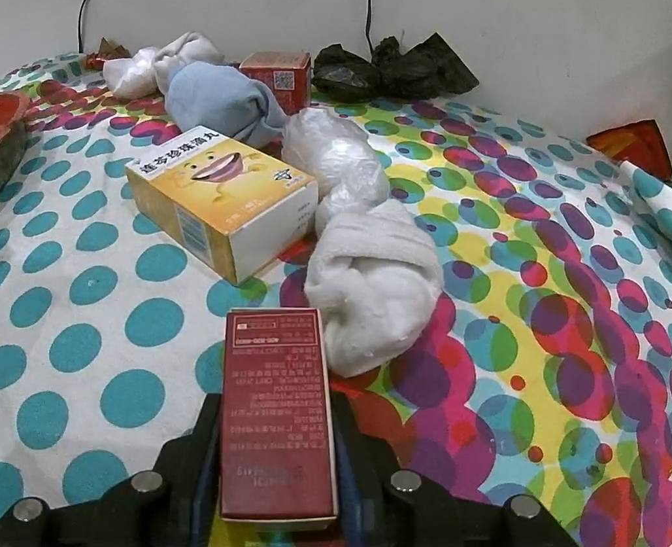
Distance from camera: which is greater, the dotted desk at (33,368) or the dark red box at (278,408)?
The dotted desk.
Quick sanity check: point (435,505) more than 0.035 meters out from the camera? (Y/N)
Y.
